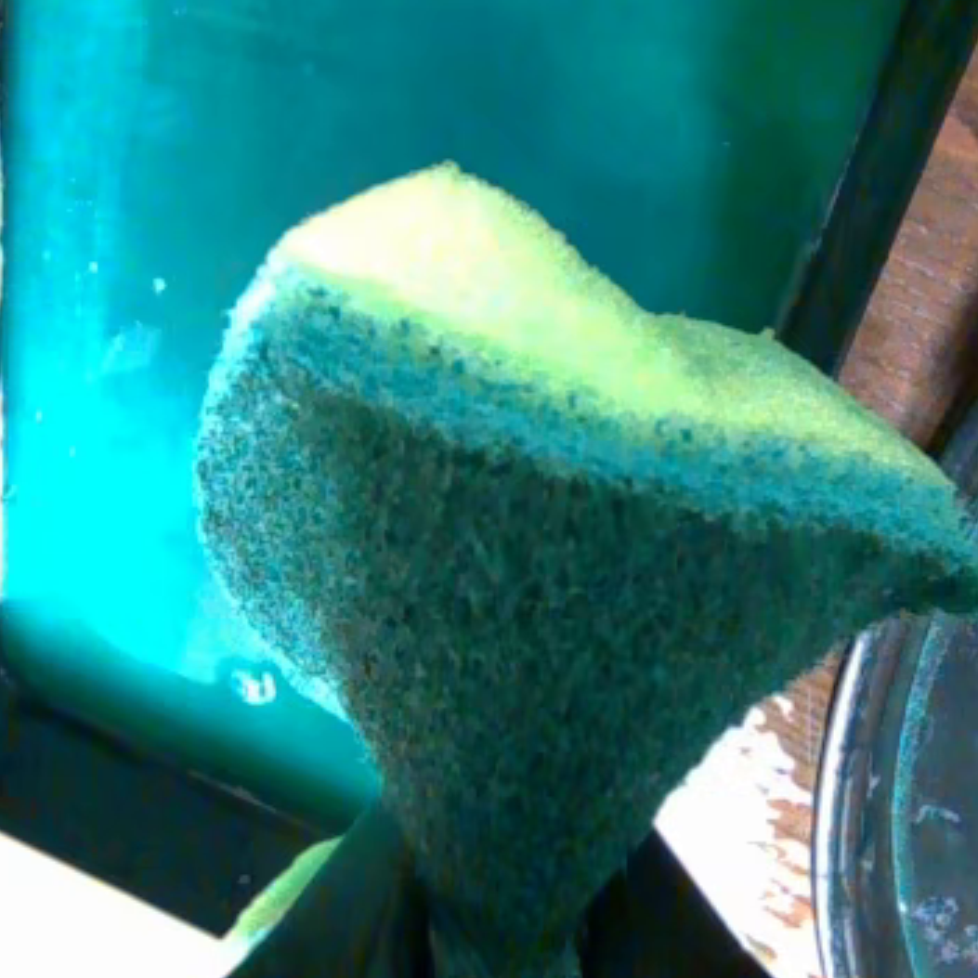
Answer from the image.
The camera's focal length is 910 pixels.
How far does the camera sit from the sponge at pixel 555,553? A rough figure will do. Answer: Approximately 6 cm
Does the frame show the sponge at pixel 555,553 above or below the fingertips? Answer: Above
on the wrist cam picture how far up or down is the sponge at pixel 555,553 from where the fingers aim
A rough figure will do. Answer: Up 4 cm
